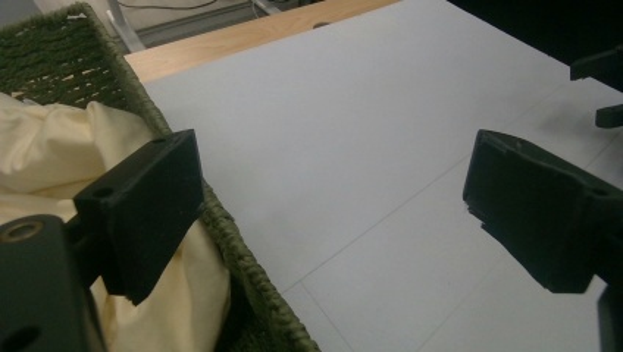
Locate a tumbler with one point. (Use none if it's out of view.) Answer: none
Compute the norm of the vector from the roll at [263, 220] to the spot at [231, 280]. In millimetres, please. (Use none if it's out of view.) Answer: none
Locate the cloth with one point. (Use none if it's out of view.) Answer: [59, 147]
